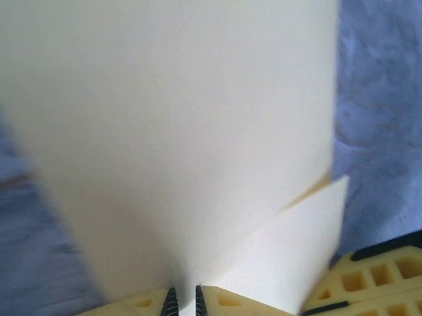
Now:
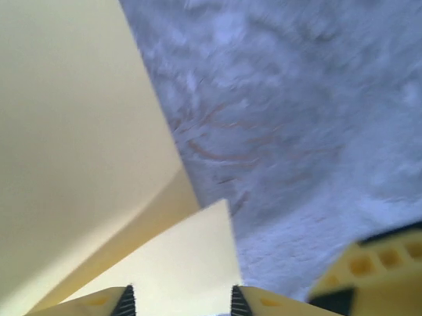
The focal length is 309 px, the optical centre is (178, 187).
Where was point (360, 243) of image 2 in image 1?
moved
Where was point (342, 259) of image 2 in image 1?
moved
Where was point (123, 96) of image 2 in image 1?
[294, 52]
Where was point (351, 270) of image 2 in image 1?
moved
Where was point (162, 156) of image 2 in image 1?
[310, 134]
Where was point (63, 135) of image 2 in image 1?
[234, 93]
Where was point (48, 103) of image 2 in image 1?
[227, 47]
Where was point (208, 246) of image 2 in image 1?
[321, 241]
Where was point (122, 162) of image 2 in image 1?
[277, 135]
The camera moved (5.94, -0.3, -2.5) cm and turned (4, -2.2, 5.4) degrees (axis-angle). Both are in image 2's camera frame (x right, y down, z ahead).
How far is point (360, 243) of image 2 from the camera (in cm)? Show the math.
Same point in image 1: it moved, so can't triangulate
Estimated depth: about 14.9 cm
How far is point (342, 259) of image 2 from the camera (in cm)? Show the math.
Same point in image 1: it moved, so can't triangulate
Estimated depth: about 14.8 cm
